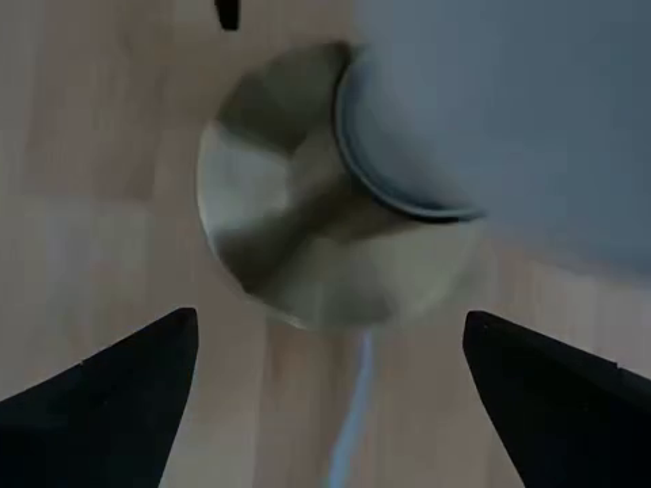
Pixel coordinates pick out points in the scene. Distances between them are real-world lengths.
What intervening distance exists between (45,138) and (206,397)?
10.1 centimetres

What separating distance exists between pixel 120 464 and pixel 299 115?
4.84 inches

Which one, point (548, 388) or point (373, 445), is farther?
point (373, 445)

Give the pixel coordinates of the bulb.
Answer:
[543, 124]

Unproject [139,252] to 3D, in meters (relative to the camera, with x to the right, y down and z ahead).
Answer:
(-0.062, 0.003, 0.142)

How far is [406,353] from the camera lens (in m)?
0.161

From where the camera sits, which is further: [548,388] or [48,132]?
[48,132]

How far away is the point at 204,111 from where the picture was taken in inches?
5.89

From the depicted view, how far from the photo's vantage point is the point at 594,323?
7.00 inches

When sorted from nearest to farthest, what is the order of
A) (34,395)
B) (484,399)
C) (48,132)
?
(34,395) < (484,399) < (48,132)

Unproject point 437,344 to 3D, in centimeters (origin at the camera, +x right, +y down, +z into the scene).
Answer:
(4.0, 3.7, 16.3)

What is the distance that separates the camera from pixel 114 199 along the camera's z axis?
0.142 meters

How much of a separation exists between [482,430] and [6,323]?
16.8cm

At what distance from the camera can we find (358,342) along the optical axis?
6.18 inches

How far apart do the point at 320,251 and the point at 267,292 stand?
2.3cm

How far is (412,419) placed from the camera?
16.0 centimetres

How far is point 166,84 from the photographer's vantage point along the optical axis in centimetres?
14.7

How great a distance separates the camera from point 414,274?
0.163m
